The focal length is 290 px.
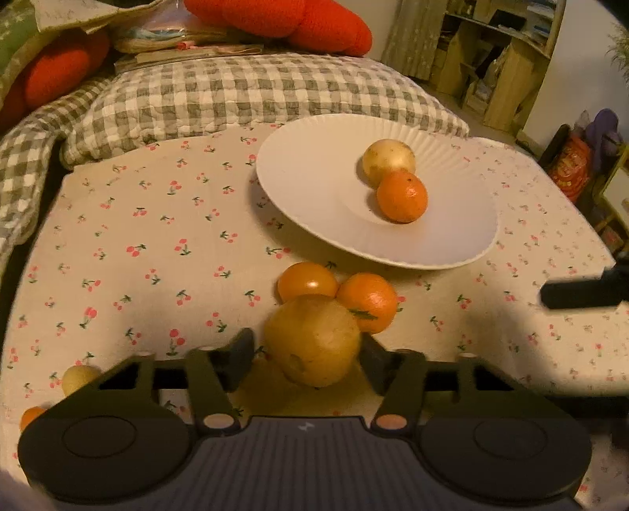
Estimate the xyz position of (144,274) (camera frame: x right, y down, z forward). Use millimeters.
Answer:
(-118, 4, 191)

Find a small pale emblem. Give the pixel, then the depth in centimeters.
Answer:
[306,427], 6.0 centimeters

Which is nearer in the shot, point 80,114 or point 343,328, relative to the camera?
point 343,328

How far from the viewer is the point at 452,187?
0.813ft

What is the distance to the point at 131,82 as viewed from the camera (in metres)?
0.272

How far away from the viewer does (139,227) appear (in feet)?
0.713

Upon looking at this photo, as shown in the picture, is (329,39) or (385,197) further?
(329,39)

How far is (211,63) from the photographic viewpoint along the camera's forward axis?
31.2 centimetres

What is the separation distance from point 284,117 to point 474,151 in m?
0.293

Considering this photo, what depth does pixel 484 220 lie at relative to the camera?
0.208m

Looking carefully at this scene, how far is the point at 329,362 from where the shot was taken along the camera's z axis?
0.124 meters

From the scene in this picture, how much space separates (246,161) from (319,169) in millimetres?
79

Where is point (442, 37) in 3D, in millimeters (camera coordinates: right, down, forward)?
(1037, -1751, 1511)

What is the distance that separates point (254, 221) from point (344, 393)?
147mm

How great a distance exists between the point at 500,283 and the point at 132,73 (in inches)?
20.77

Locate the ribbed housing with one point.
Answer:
(307, 468)

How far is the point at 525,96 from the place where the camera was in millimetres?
1301

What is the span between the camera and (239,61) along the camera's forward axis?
1.073 ft

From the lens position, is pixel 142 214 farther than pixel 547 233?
No
